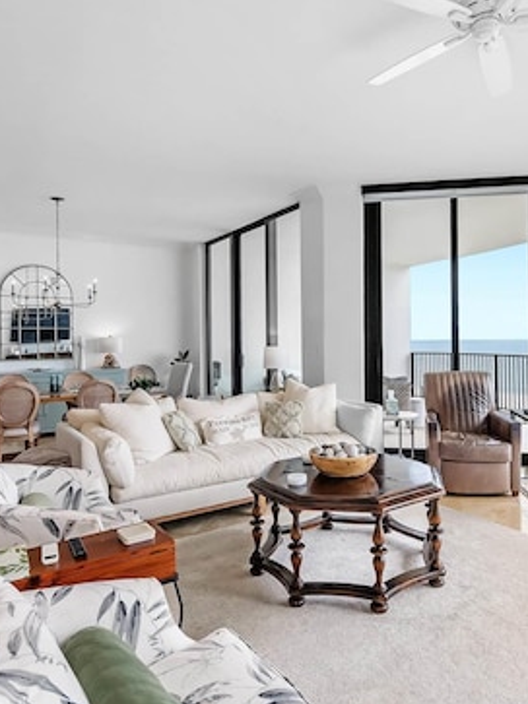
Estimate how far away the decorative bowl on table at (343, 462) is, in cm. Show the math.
Edge pixels: (309, 460), (377, 460)
Physical size ≈ 37.8 cm
Apparent size = 377 − 309 = 68 px
Focal length ≈ 540 px
Depth = focal length × physical size ÷ apparent size = 540 × 37.8 ÷ 68 = 300.2 cm
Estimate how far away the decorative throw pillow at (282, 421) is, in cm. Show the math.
Edge pixels: (262, 419), (301, 419)
Physical size ≈ 31.2 cm
Apparent size = 301 − 262 = 39 px
Depth = focal length × physical size ÷ apparent size = 540 × 31.2 ÷ 39 = 432.0 cm
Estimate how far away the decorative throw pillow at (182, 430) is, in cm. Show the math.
Edge pixels: (173, 410), (192, 450)
Physical size ≈ 32.6 cm
Apparent size = √((192 − 173)² + (450 − 410)²) = 44 px
Depth = focal length × physical size ÷ apparent size = 540 × 32.6 ÷ 44 = 400.1 cm
